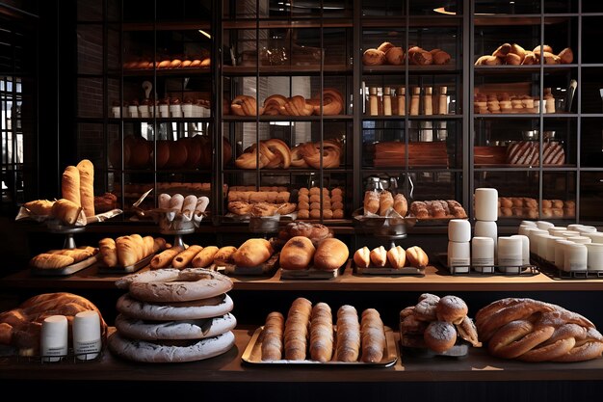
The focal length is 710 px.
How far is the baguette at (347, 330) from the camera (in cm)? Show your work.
Opposite edges: (349, 305), (346, 362)
Physical span ≈ 18.2 cm
Span in the image = √((349 - 346)² + (362 - 305)²) = 57 px
Distance from the camera = focal length · physical span / span in the image = 710 · 18.2 / 57 = 226.7 cm
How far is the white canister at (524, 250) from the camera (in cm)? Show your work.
Opposite edges: (517, 234), (528, 265)
Physical span ≈ 14.5 cm
Span in the image = √((528 - 517)² + (265 - 234)²) = 33 px
Distance from the camera = focal length · physical span / span in the image = 710 · 14.5 / 33 = 312.0 cm
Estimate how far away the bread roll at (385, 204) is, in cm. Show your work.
Opposite edges: (386, 190), (385, 215)
Physical span ≈ 16.9 cm
Span in the image = √((386 - 385)² + (215 - 190)²) = 25 px
Distance from the camera = focal length · physical span / span in the image = 710 · 16.9 / 25 = 480.0 cm
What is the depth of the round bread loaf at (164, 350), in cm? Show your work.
Opposite edges: (108, 347), (232, 346)
Physical span ≈ 38.1 cm
Span in the image = √((232 - 108)² + (347 - 346)²) = 124 px
Distance from the camera = focal length · physical span / span in the image = 710 · 38.1 / 124 = 218.2 cm
